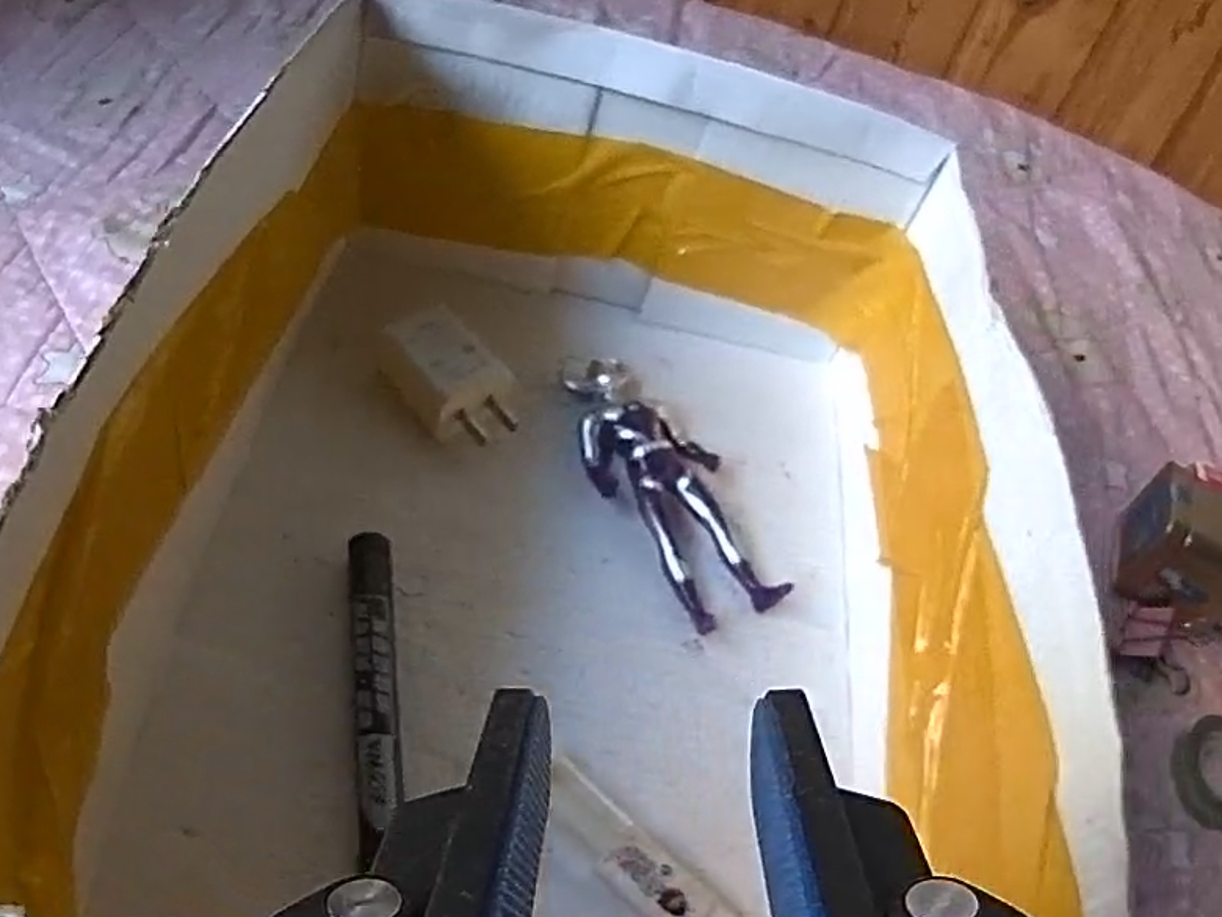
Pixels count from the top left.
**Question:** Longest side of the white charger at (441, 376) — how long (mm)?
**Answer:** Roughly 53 millimetres.

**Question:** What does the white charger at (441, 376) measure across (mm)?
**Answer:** Roughly 37 millimetres.

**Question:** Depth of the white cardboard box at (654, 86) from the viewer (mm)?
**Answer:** Roughly 321 millimetres.

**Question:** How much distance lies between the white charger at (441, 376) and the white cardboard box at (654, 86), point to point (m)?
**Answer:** Roughly 0.126 metres.

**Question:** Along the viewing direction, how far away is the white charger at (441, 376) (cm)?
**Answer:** Roughly 32.8 centimetres.

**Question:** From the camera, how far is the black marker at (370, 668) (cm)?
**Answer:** Roughly 26.5 centimetres.

